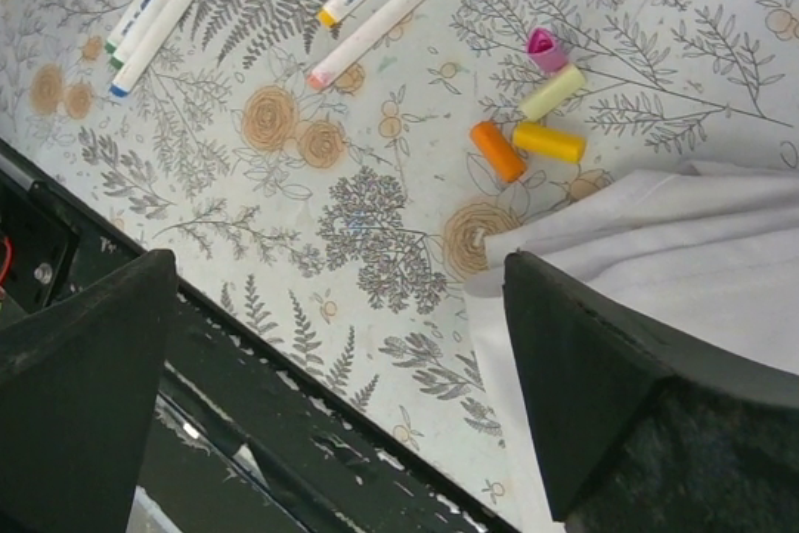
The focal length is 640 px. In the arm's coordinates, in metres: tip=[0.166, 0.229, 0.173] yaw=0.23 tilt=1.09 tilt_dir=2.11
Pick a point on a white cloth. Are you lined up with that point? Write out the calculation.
White cloth: at (776, 256)
Spot straight below the gripper: (530, 264)
Gap right in the image ≈ 0.094 m
Gap up in the image ≈ 0.003 m
Image right, in the arm's axes = (cos(yaw), sin(yaw)) = (cos(0.23), sin(0.23)) = (0.974, 0.228)
Image up, in the arm's axes = (-sin(yaw), cos(yaw)) = (-0.228, 0.974)
Move = gap right × image right + gap up × image up = 0.094 × (0.974, 0.228) + 0.003 × (-0.228, 0.974) = (0.091, 0.024) m
Target = tip + move = (0.166, 0.229) + (0.091, 0.024) = (0.257, 0.253) m
Distance to move = √(0.091² + 0.024²) = 0.094 m
Lined up (within 0.02 m)? 0.094 ≥ 0.02, so no
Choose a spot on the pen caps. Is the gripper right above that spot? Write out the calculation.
Pen caps: at (550, 141)
Spot straight below the gripper: (530, 264)
Gap right in the image ≈ 0.014 m
Gap up in the image ≈ 0.055 m
Image right, in the arm's axes = (cos(yaw), sin(yaw)) = (cos(0.23), sin(0.23)) = (0.974, 0.228)
Image up, in the arm's axes = (-sin(yaw), cos(yaw)) = (-0.228, 0.974)
Move = gap right × image right + gap up × image up = 0.014 × (0.974, 0.228) + 0.055 × (-0.228, 0.974) = (0.001, 0.057) m
Target = tip + move = (0.166, 0.229) + (0.001, 0.057) = (0.167, 0.286) m
Distance to move = √(0.001² + 0.057²) = 0.057 m
Lined up (within 0.02 m)? 0.057 ≥ 0.02, so no
